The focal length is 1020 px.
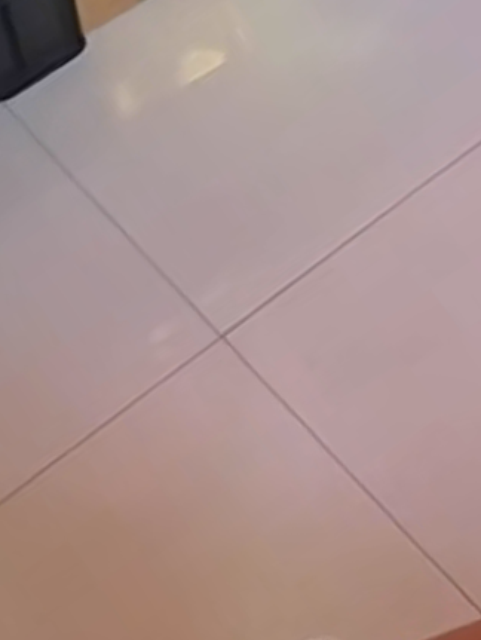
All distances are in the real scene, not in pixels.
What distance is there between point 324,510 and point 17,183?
0.46 meters

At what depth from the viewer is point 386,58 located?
4.209ft

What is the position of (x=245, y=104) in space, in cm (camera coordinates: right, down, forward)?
(0.5, -23.4, 111.4)

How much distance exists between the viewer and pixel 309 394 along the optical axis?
94.7cm

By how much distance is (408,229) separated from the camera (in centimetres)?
107.7

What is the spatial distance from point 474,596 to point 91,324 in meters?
0.43

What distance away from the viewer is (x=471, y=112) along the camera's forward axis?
1.29 metres

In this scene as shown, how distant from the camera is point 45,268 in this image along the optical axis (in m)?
1.01

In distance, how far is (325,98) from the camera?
1144 mm

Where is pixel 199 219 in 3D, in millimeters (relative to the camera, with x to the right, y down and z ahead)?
(-42, -102, 1038)

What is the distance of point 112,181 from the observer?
1.04m

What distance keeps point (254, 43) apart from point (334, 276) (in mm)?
383

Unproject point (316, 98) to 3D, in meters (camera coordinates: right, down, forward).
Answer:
(0.084, -0.245, 1.140)

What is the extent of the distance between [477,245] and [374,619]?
16.56 inches

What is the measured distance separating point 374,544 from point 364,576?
0.094ft

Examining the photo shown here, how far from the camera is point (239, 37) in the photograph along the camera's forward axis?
127.2 cm

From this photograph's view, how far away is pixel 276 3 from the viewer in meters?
1.26

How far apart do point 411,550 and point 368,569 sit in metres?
0.04
